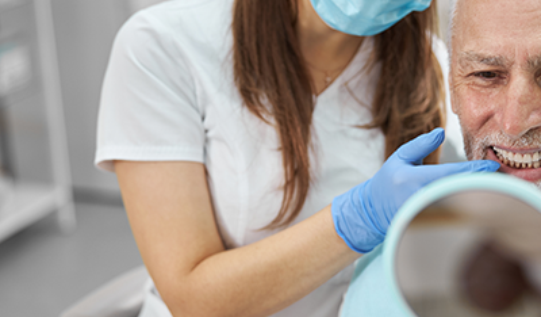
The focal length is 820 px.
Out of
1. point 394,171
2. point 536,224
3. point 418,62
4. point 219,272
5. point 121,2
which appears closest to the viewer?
point 536,224

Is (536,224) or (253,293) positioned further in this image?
(253,293)

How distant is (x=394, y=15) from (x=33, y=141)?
2552mm

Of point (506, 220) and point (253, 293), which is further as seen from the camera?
point (253, 293)

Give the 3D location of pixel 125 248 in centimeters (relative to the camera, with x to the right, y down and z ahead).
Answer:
(-56, 35, 324)

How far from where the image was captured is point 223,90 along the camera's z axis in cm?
128

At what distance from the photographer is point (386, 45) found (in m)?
1.35

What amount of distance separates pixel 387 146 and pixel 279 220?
22cm

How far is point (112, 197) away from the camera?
3.65 meters

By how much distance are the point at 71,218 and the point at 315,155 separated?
7.69 feet

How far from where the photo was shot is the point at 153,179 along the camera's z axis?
1.21m

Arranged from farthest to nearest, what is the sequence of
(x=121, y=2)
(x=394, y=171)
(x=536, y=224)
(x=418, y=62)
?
1. (x=121, y=2)
2. (x=418, y=62)
3. (x=394, y=171)
4. (x=536, y=224)

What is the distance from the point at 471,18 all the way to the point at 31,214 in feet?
8.47

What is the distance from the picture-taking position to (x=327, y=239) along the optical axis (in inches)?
42.1

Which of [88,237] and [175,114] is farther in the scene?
[88,237]

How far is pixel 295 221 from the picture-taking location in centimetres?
128

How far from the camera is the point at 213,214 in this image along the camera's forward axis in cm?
124

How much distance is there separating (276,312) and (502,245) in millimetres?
621

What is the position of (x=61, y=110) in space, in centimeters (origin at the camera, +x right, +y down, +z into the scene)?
(-88, -20, 359)

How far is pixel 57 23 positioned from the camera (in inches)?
138

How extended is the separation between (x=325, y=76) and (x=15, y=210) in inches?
87.0

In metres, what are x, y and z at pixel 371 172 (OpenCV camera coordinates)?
(0.16, 0.02, 1.31)

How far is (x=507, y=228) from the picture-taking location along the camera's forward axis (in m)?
0.62
